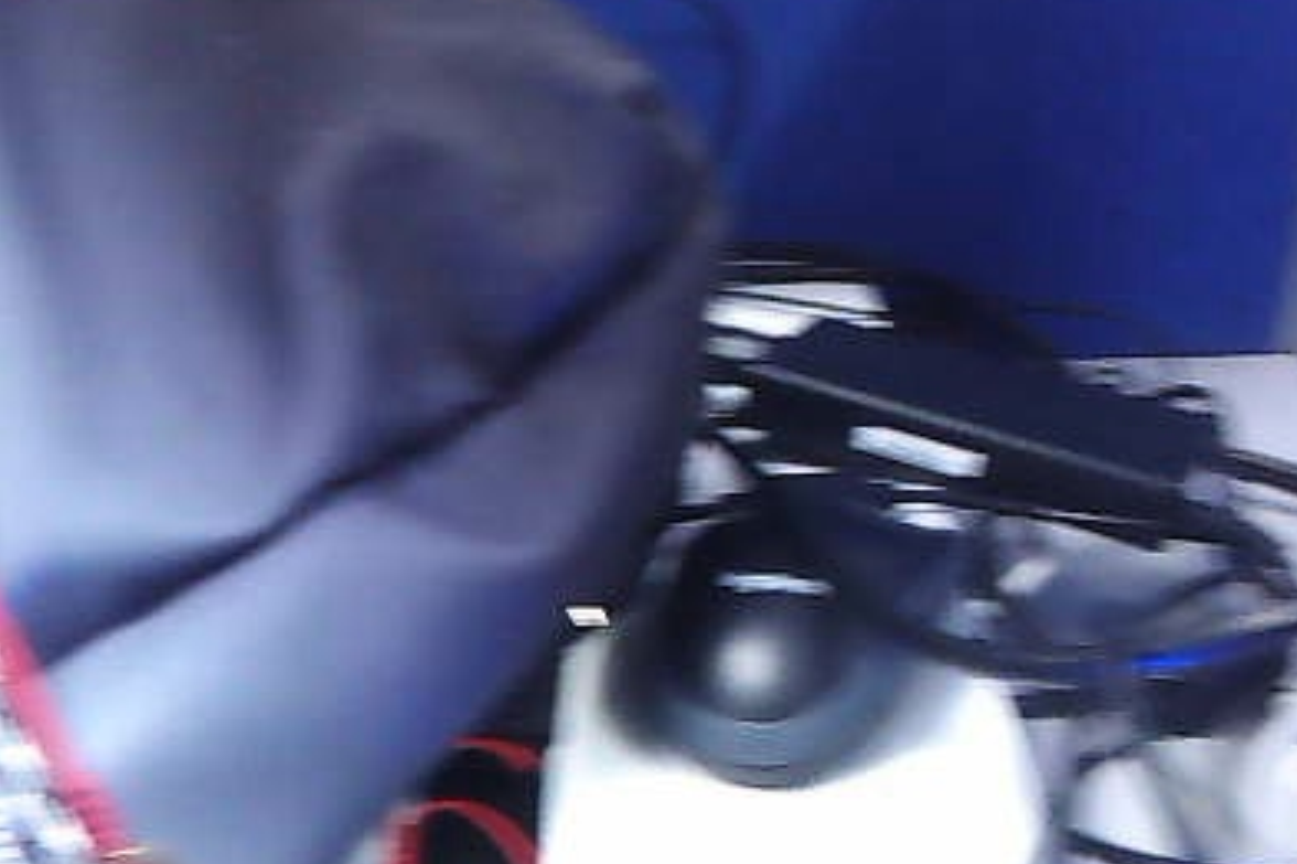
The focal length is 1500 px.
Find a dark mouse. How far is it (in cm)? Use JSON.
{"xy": [746, 670], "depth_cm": 30.9}
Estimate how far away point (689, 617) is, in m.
0.322
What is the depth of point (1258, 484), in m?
0.557
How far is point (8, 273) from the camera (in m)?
0.284
